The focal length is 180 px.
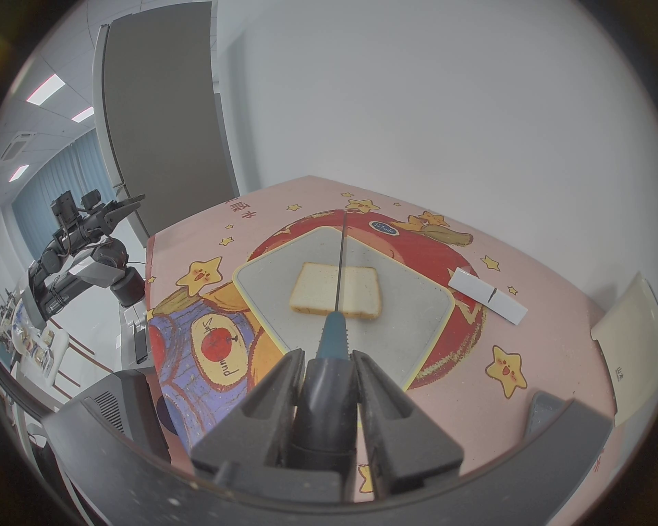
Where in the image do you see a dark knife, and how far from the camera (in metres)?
(340,264), 0.245 metres

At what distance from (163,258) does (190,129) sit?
0.641 metres

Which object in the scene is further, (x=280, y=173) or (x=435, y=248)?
(x=280, y=173)

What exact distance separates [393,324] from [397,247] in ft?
0.501

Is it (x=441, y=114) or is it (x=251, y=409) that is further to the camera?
(x=441, y=114)

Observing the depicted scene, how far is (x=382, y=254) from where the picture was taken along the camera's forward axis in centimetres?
27.2

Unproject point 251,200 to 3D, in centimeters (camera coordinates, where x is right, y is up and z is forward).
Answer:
(-22.4, 18.3, 47.9)

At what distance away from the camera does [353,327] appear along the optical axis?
180mm

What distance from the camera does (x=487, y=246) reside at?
0.295 meters

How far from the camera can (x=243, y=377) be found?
0.463 ft

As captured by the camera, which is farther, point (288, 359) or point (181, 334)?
point (181, 334)

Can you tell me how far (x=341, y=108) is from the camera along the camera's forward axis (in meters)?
0.422

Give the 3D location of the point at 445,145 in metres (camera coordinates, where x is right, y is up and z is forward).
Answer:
(0.264, 0.265, 0.309)

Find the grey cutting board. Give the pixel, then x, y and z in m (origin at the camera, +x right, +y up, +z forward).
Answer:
(411,323), at (0.092, -0.067, 0.180)

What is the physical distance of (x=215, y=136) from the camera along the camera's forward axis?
602 millimetres

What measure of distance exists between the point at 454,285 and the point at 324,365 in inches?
9.00

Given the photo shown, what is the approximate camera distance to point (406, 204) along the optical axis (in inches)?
17.06

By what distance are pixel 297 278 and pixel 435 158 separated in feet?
1.343

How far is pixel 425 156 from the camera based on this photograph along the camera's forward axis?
0.354 meters
